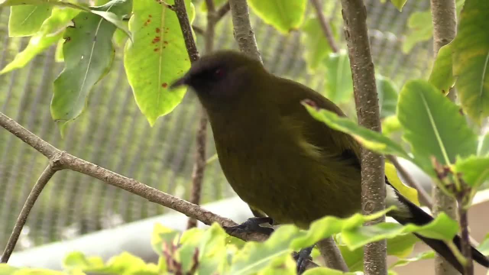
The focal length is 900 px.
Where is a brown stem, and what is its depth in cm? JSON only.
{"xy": [465, 236], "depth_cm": 38.3}
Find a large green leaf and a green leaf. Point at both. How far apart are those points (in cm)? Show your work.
Large green leaf: at (359, 132), depth ≈ 38.1 cm
Green leaf: at (396, 229), depth ≈ 38.4 cm
Difference in the image plane ≈ 4.4 cm
Depth difference = 38.4 − 38.1 = 0.3 cm
Distance = √(difference in the image plane² + depth difference²) = √(4.4² + 0.3²) = 4.4 cm
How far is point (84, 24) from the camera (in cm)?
56.7
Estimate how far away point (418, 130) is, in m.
0.395
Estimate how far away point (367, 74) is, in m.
0.465
